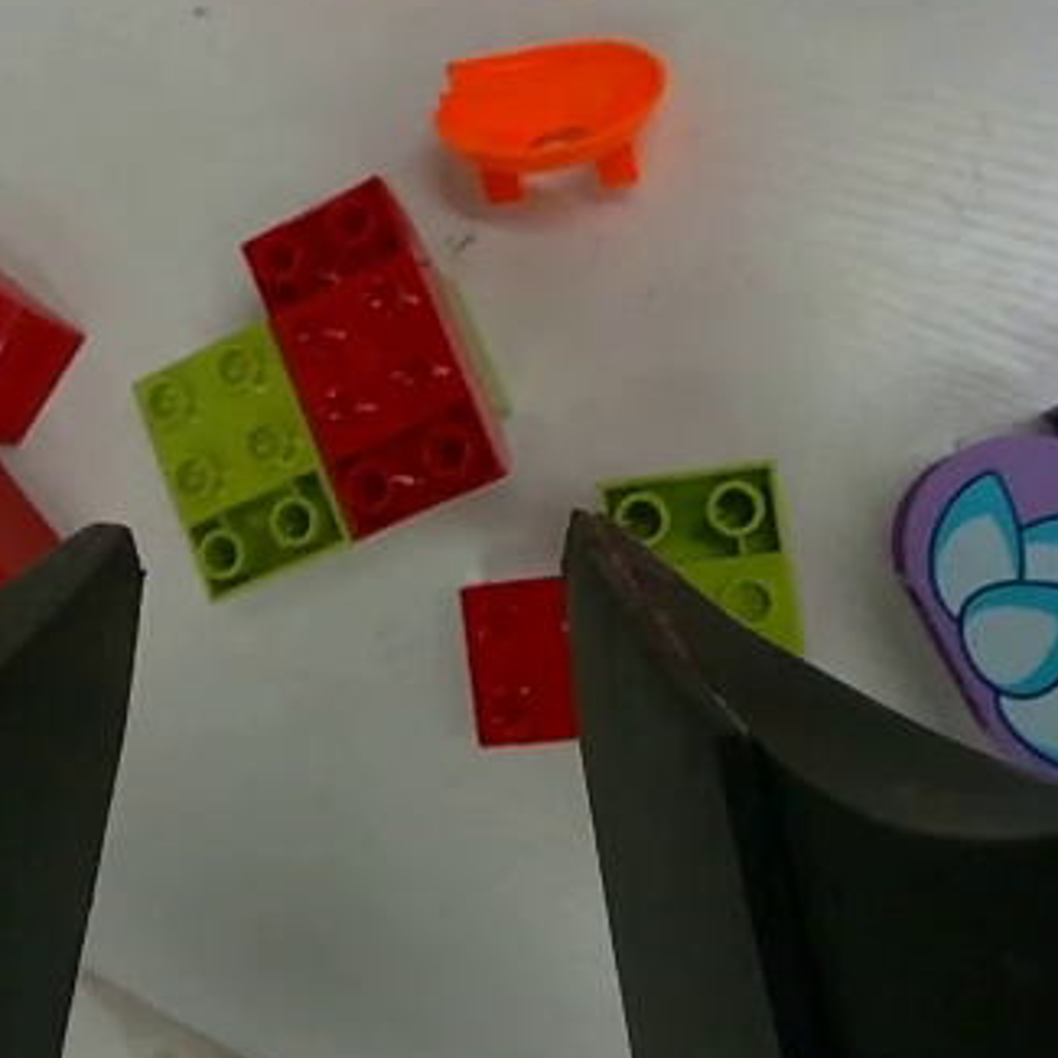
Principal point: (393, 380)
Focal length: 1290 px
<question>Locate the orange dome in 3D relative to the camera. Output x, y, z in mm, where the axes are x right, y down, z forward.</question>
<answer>(33, -57, 266)</answer>
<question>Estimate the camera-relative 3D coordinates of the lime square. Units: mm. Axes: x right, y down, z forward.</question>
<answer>(55, 29, 223)</answer>
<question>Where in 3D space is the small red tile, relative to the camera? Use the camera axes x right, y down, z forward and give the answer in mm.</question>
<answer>(24, 53, 247)</answer>
